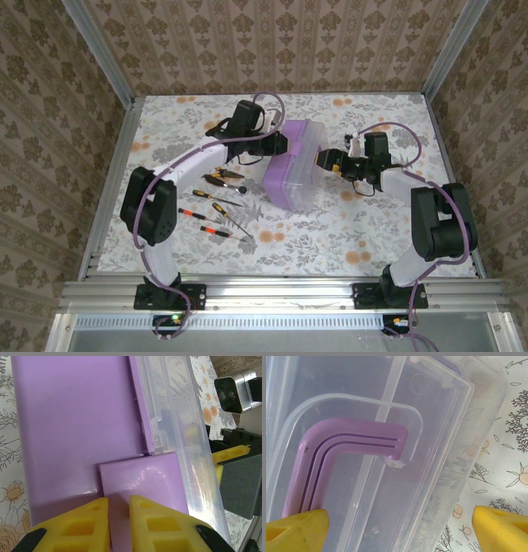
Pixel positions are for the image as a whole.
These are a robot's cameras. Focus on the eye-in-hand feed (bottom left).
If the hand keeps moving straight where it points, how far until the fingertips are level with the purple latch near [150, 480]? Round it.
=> Around 1 centimeter
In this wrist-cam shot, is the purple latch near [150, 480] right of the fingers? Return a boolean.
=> True
